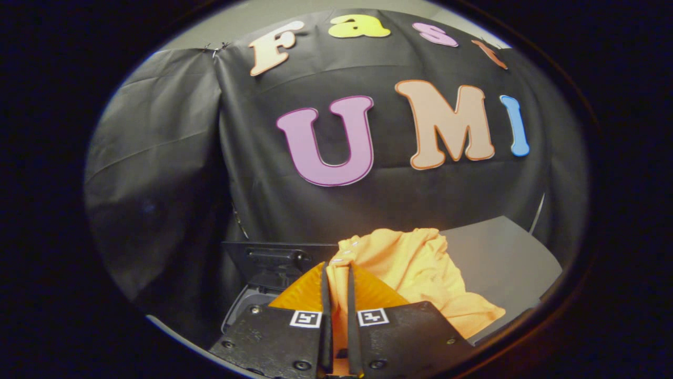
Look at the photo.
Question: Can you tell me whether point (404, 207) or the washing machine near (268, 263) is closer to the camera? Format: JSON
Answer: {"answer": "washing machine near (268, 263)"}

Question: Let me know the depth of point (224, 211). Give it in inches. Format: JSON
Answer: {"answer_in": 20.2}

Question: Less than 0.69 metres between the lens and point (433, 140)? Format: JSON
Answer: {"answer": true}

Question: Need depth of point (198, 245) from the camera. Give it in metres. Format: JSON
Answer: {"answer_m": 0.381}

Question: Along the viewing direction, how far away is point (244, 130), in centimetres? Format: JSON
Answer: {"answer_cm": 49.2}

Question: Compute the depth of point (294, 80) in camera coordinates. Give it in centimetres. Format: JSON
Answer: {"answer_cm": 40.8}

